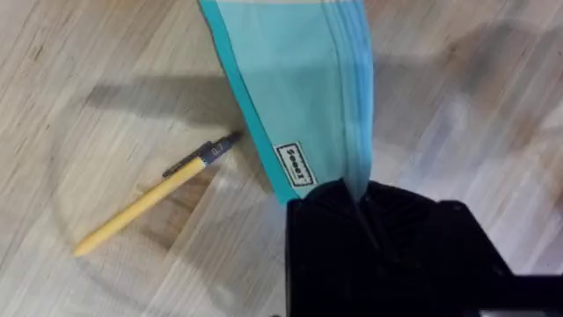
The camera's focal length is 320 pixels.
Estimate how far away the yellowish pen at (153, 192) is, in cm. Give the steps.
Actual size: about 14.7 cm
Edge pixels: (74, 250), (238, 131)
Size in the image = sqrt((238 - 74)^2 + (250 - 131)^2) = 203 px
Depth = focal length * actual size / size in the image = 320 * 14.7 / 203 = 23.2 cm
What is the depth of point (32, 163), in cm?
22.5
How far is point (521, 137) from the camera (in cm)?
30.7
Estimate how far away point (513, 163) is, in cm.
30.8
